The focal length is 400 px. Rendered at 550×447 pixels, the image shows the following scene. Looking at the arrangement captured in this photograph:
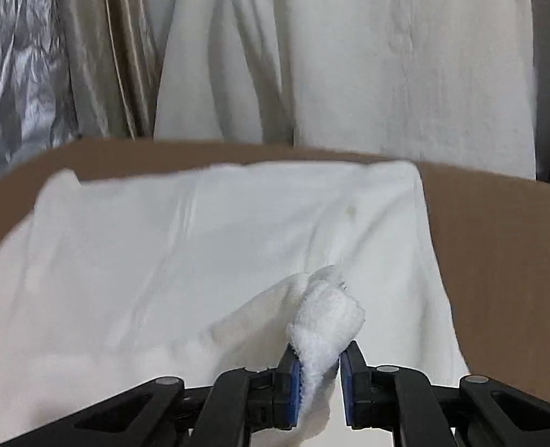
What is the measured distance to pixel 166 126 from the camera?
0.994 metres

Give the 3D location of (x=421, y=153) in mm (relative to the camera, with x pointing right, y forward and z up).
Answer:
(274, 728, 137)

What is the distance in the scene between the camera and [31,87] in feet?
3.229

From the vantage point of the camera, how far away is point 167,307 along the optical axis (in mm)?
374

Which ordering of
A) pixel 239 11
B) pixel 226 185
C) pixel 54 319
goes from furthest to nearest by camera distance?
1. pixel 239 11
2. pixel 226 185
3. pixel 54 319

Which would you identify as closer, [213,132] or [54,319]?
[54,319]

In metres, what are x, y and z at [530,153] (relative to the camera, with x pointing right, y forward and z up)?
(0.478, 0.653, 0.144)

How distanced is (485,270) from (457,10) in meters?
0.514

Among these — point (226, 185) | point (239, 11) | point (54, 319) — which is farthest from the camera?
point (239, 11)

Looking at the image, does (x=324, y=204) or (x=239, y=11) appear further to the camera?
(x=239, y=11)

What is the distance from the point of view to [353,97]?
72.0 cm

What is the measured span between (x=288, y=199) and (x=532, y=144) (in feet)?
1.660

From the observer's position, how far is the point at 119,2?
1126mm

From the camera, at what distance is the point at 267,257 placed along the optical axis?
1.389 ft

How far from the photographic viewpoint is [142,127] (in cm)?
128.5

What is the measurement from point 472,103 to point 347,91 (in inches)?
9.20

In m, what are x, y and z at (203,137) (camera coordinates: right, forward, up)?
(-0.177, 0.978, 0.213)

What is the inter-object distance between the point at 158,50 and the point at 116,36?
0.162 meters

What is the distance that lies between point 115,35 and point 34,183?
691 mm

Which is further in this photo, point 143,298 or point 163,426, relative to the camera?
point 143,298

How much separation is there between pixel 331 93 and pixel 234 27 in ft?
0.917

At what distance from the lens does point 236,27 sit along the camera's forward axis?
2.623 ft

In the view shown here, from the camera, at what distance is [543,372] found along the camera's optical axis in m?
0.269
